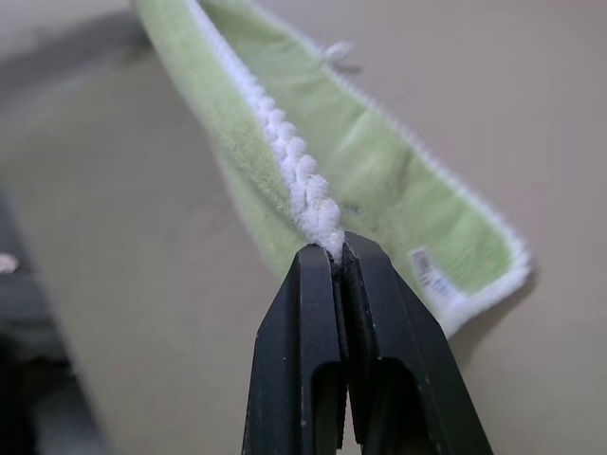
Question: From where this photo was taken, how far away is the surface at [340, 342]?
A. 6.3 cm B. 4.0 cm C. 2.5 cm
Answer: A

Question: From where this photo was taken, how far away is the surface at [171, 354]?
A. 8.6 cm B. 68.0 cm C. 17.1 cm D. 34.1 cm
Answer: C

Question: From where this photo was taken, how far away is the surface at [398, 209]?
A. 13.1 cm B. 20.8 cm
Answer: B

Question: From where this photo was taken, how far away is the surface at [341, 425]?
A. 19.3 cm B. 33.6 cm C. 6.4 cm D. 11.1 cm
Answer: C

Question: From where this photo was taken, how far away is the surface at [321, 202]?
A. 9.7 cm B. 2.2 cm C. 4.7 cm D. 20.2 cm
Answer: A

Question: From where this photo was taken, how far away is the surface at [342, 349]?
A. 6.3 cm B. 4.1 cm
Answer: A

